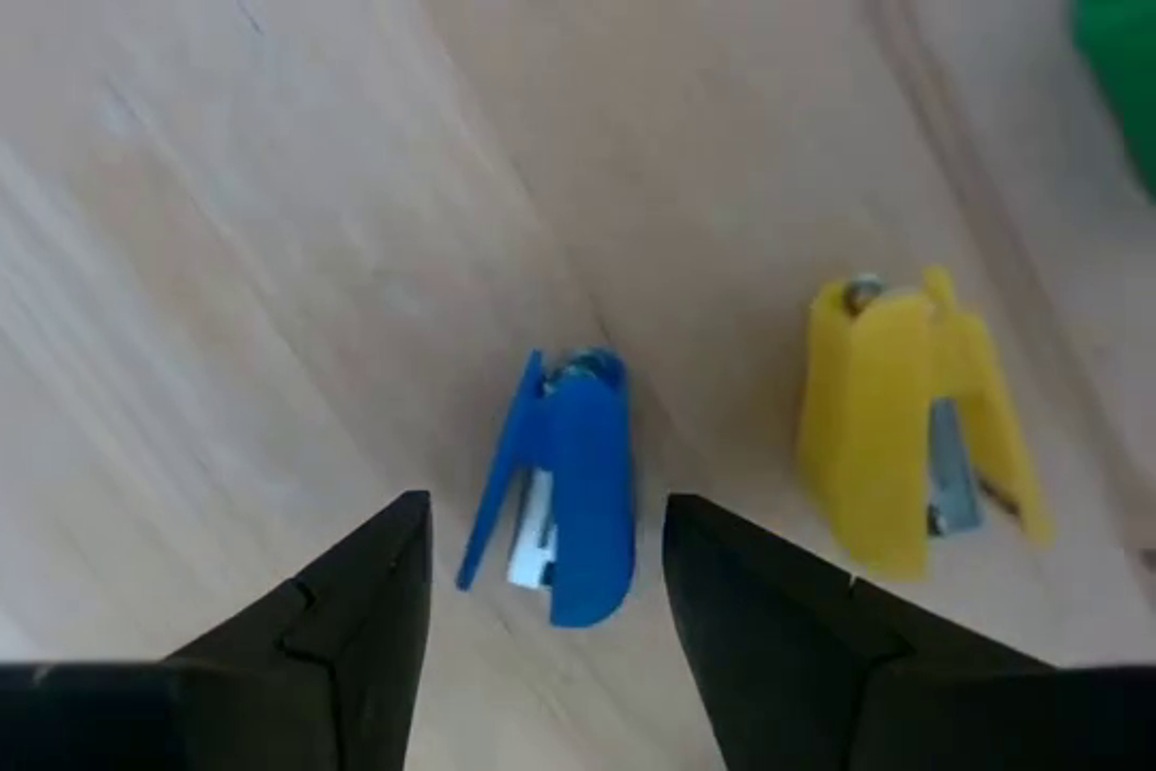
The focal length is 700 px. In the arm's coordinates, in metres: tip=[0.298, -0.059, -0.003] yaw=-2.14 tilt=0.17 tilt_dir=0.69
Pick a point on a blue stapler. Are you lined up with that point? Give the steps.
Blue stapler: at (566, 429)
Spot straight below the gripper: (542, 513)
Error right in the image ≈ 0.003 m
Error up in the image ≈ 0.017 m
Image right, in the arm's axes = (cos(yaw), sin(yaw)) = (cos(-2.14), sin(-2.14)) = (-0.539, -0.842)
Image up, in the arm's axes = (-sin(yaw), cos(yaw)) = (0.842, -0.539)
Move = error right · image right + error up · image up = 0.003 · (-0.539, -0.842) + 0.017 · (0.842, -0.539) = (0.013, -0.012) m
Goal = tip + move = (0.298, -0.059) + (0.013, -0.012) = (0.311, -0.071) m
Distance to move = √(0.013² + (-0.012)²) = 0.018 m
Lined up (within 0.02 m)? 0.018 < 0.02, so yes
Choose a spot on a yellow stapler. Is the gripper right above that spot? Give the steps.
Yellow stapler: at (913, 442)
Spot straight below the gripper: (542, 513)
Error right in the image ≈ 0.046 m
Error up in the image ≈ 0.020 m
Image right, in the arm's axes = (cos(yaw), sin(yaw)) = (cos(-2.14), sin(-2.14)) = (-0.539, -0.842)
Image up, in the arm's axes = (-sin(yaw), cos(yaw)) = (0.842, -0.539)
Move = error right · image right + error up · image up = 0.046 · (-0.539, -0.842) + 0.020 · (0.842, -0.539) = (-0.008, -0.050) m
Goal = tip + move = (0.298, -0.059) + (-0.008, -0.050) = (0.290, -0.109) m
Distance to move = √((-0.008)² + (-0.050)²) = 0.051 m
Lined up (within 0.02 m)? 0.051 ≥ 0.02, so no
